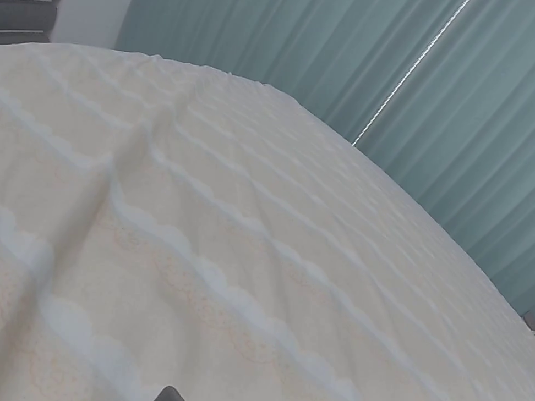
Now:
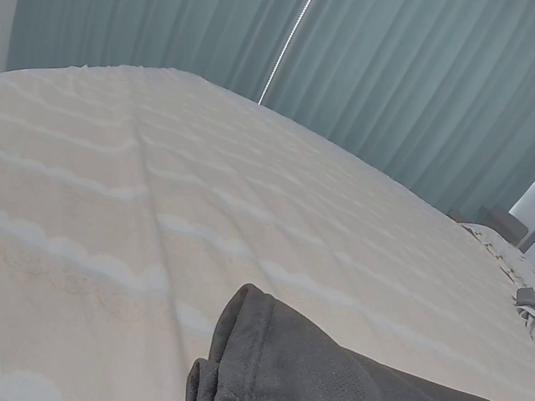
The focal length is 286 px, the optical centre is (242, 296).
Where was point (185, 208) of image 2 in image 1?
[118, 293]
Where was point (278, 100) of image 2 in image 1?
[375, 145]
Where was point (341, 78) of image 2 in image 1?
[447, 138]
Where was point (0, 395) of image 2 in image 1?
moved
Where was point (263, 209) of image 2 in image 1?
[275, 310]
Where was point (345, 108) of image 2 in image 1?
[444, 172]
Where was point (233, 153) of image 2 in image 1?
[281, 198]
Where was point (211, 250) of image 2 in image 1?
[107, 399]
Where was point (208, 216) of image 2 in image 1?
[151, 316]
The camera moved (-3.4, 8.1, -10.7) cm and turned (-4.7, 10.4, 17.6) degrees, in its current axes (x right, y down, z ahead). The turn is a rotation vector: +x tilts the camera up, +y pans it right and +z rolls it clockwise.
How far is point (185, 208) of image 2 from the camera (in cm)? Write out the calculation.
Match in image 1: (118, 293)
Lens distortion: too large to triangulate
Estimated depth: about 22.3 cm
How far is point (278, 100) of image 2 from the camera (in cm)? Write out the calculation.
Match in image 1: (375, 145)
Lens distortion: too large to triangulate
Estimated depth: about 128.2 cm
